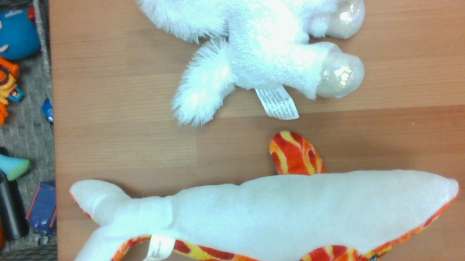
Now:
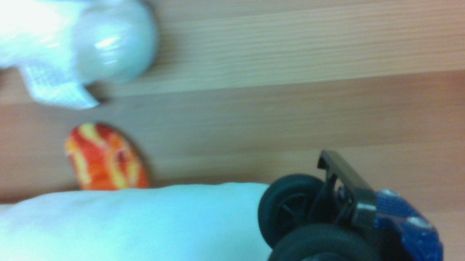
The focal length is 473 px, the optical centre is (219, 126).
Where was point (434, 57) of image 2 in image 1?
out of view
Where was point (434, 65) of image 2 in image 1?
out of view
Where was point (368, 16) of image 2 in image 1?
out of view
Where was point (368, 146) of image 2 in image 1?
out of view
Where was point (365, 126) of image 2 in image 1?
out of view
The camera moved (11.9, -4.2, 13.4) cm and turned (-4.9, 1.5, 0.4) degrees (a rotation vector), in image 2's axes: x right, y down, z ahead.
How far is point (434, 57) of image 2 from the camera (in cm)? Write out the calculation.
In image 1: out of view, so can't triangulate
Estimated depth ≈ 28.6 cm
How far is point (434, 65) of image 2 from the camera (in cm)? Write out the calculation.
In image 1: out of view, so can't triangulate
Estimated depth ≈ 28.6 cm
